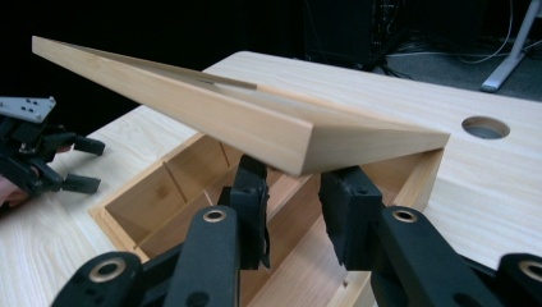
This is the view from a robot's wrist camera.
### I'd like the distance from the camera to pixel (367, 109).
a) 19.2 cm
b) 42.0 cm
b

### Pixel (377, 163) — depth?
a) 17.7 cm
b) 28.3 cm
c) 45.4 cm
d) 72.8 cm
b

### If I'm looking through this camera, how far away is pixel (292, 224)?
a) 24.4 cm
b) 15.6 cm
a

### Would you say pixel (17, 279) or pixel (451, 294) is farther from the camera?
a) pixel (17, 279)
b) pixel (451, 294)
a

